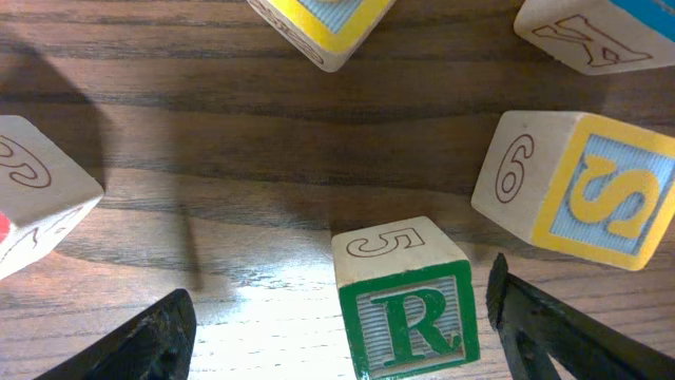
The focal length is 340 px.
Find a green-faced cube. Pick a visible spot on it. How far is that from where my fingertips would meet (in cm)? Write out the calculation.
Where the fingertips would meet: pixel (333, 314), depth ≈ 9.5 cm
Green-faced cube: pixel (402, 265), depth ≈ 7.7 cm
Forward = object depth - fingertip depth = 7.7 - 9.5 = -1.8 cm
Right of the fingertips ≈ 1.6 cm
Down from the fingertips ≈ -1.8 cm
Total distance = √(forward² + right² + down²) = √((-1.8)² + 1.6² + (-1.8)²) = 3.0 cm
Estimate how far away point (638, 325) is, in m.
0.117
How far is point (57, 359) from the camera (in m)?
0.107
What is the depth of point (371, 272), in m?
0.077
